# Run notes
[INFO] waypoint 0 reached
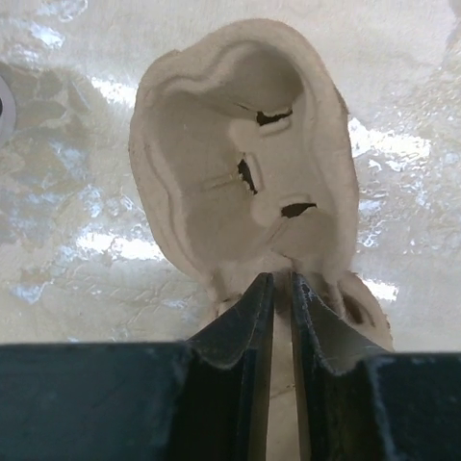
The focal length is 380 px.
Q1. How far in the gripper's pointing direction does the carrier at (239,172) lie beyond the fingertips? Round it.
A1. Around 7 cm

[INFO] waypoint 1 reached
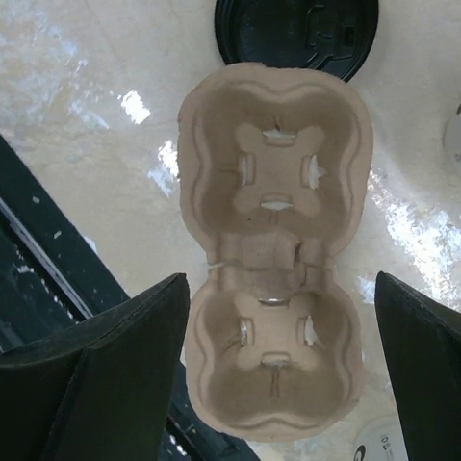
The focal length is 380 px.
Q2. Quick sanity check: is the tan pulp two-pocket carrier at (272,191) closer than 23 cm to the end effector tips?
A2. Yes

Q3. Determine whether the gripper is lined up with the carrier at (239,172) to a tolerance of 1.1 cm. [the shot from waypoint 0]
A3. No

